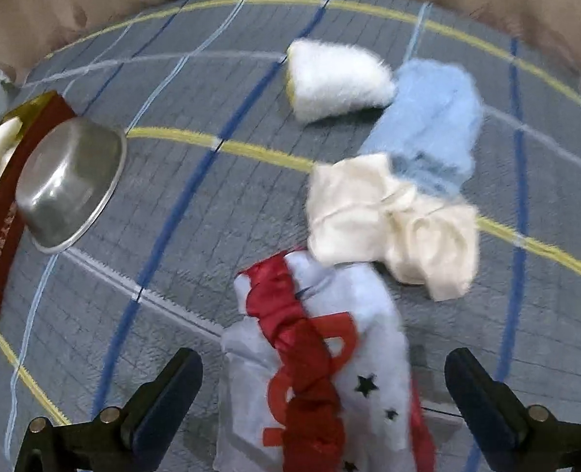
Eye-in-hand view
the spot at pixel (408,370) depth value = 90 millimetres
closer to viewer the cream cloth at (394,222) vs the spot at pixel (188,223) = the cream cloth at (394,222)
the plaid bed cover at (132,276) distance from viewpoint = 162 millimetres
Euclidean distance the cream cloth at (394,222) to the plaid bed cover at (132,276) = 149 millimetres
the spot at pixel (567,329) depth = 115 millimetres
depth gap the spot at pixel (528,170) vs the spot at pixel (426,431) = 81 millimetres
